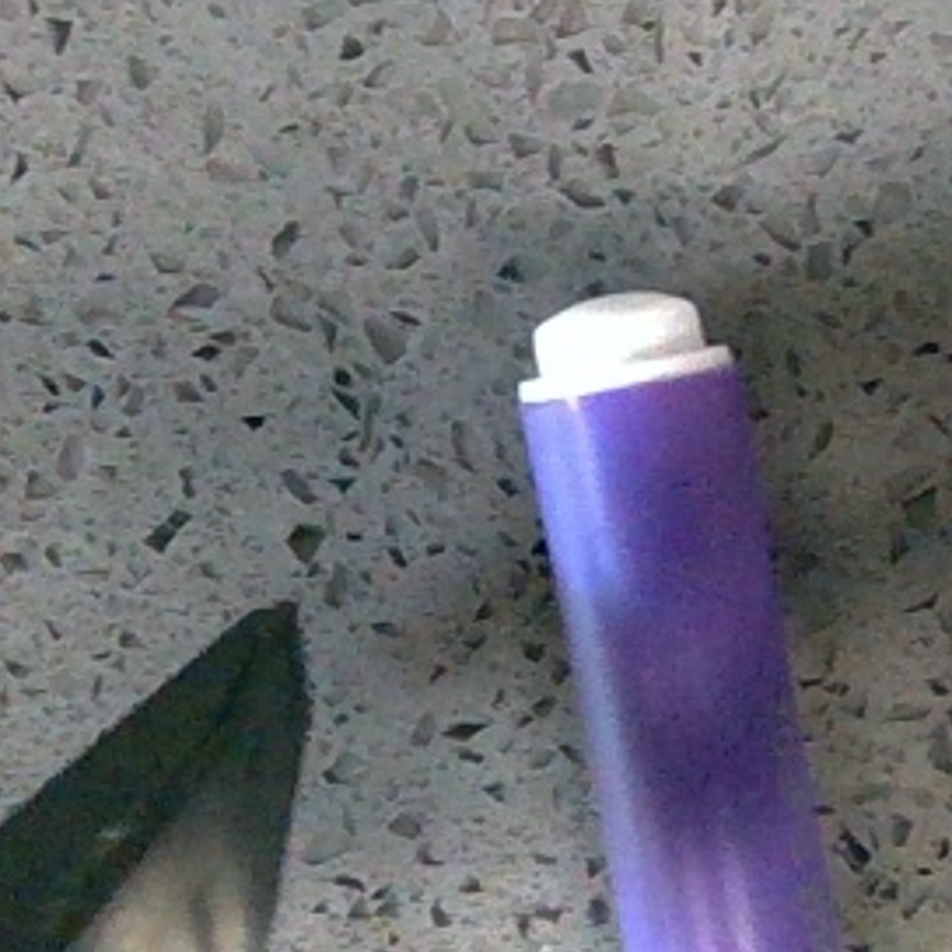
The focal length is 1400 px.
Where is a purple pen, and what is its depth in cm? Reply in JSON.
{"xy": [684, 743], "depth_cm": 9.6}
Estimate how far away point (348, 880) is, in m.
0.11
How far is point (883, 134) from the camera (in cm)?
10.5
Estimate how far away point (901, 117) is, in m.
0.10
